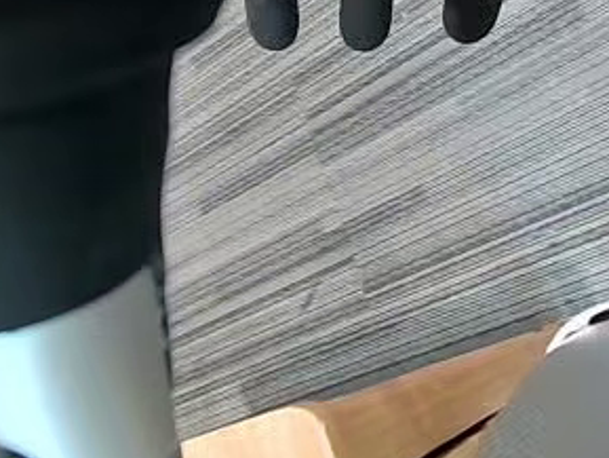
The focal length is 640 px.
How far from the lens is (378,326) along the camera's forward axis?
750mm

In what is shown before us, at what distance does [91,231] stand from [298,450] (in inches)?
8.10

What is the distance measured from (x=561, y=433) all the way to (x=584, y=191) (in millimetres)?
541

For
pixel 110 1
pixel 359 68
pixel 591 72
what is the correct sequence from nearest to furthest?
pixel 110 1
pixel 591 72
pixel 359 68

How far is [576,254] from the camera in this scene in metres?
0.630

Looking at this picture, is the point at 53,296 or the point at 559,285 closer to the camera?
the point at 53,296

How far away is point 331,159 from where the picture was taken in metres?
0.784

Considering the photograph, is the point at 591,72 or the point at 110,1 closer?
the point at 110,1

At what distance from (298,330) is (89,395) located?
75.2 centimetres

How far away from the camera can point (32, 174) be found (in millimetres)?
53

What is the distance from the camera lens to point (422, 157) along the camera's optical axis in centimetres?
71.9

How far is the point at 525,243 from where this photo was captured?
0.657 m

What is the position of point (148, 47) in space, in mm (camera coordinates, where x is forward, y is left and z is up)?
(52, 13, 15)

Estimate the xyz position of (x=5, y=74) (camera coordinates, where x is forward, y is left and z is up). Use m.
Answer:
(0.047, 0.022, 0.011)

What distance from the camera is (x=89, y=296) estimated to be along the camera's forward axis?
0.203 ft

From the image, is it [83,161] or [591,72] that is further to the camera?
[591,72]

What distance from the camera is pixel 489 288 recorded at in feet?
2.221

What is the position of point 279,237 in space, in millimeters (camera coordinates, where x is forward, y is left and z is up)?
(827, 32, -10)

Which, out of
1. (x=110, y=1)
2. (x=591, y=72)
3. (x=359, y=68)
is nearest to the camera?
(x=110, y=1)

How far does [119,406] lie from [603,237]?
630mm

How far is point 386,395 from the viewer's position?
0.940 feet

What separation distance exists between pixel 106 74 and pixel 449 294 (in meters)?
0.679

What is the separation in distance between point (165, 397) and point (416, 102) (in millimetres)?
683
